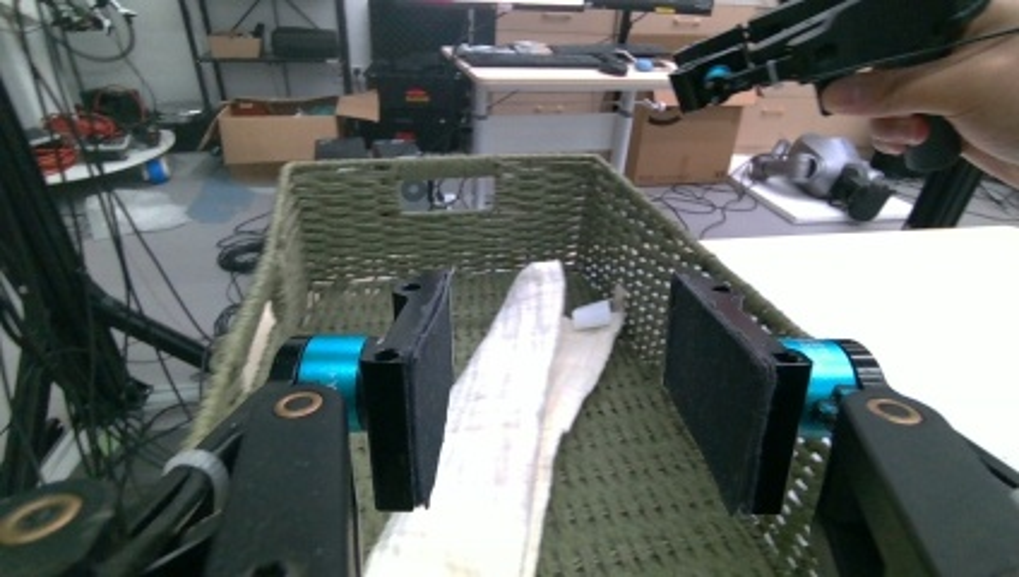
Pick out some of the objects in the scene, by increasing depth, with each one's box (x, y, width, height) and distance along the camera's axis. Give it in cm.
green woven basket: [190, 156, 634, 419]; 29.6 cm
white cloth: [365, 262, 257, 315]; 33.4 cm
white desk: [704, 226, 315, 243]; 49.5 cm
black keyboard: [459, 53, 144, 17]; 164.3 cm
black keyboard: [550, 43, 121, 15]; 185.5 cm
white desk: [442, 48, 229, 125]; 204.8 cm
white desk: [46, 130, 129, 55]; 224.4 cm
cardboard box: [202, 91, 178, 75]; 230.1 cm
cardboard box: [625, 89, 130, 96]; 250.3 cm
cardboard box: [207, 31, 55, 29]; 254.7 cm
gray metal shelf: [178, 0, 175, 111]; 257.2 cm

